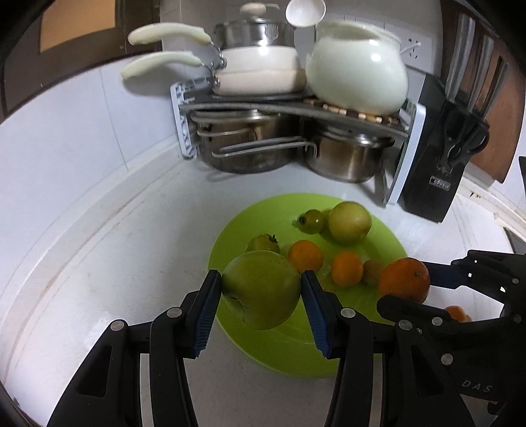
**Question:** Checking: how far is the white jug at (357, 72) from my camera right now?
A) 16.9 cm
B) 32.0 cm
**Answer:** A) 16.9 cm

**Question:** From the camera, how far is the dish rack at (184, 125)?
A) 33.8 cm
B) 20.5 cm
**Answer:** A) 33.8 cm

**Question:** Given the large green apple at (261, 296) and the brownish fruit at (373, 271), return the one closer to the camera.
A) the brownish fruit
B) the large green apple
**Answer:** B) the large green apple

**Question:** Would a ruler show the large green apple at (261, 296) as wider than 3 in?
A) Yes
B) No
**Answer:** B) No

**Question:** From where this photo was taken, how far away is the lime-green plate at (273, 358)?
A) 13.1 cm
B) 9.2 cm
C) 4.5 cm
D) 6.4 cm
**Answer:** A) 13.1 cm

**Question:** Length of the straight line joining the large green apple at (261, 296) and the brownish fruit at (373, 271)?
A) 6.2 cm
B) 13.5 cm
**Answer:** B) 13.5 cm

